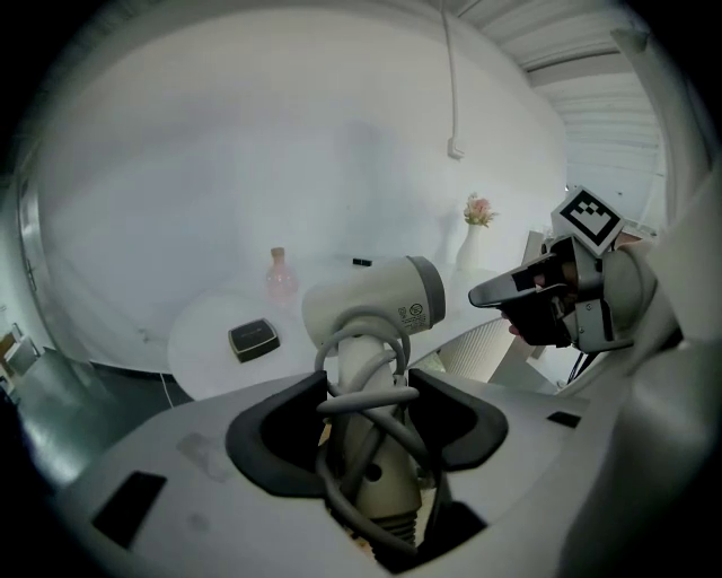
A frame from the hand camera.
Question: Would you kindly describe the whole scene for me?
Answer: A gripper holds a pale hair dryer with its cord wrapped around the handle, in front of a white table. On the table are a pinkish bottle with a cork-like top, a dark case and a white vase of flowers. A second gripper with a black-and-white marker is visible on the right, and a plain white wall stands behind the table.

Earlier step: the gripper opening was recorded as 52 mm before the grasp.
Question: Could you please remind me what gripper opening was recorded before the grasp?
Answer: The gripper opening was recorded as 52 mm.

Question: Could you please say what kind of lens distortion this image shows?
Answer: Fisheye, with dark corners

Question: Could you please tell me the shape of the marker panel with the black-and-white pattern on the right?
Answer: Roughly square

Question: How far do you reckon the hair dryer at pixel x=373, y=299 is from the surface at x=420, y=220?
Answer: About 75.7 cm

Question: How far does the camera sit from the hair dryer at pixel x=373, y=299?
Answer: About 11.8 cm

